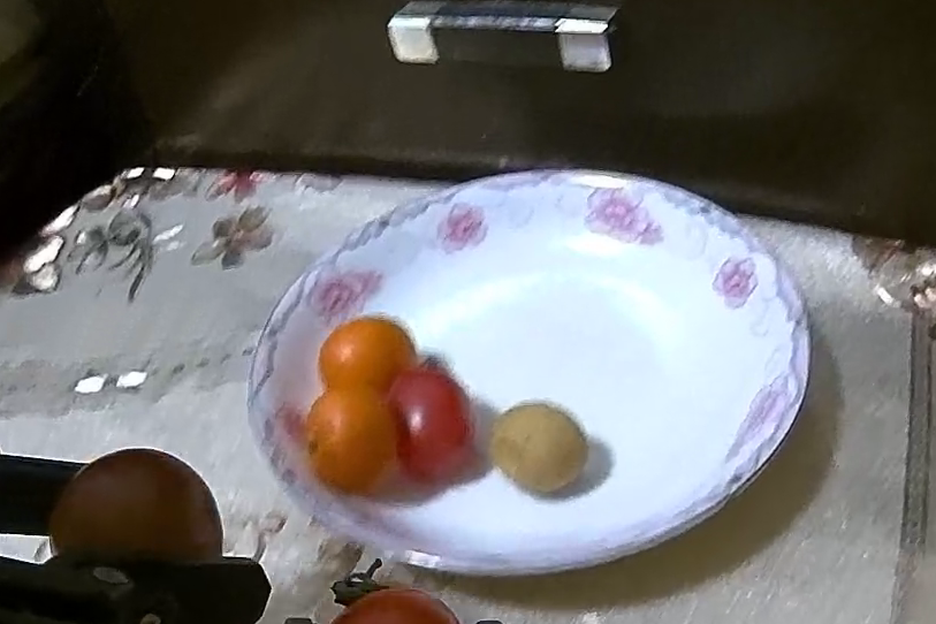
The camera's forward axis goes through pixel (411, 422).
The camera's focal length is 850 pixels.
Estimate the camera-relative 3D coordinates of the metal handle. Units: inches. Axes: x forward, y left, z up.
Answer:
(11.7, -1.5, 6.0)
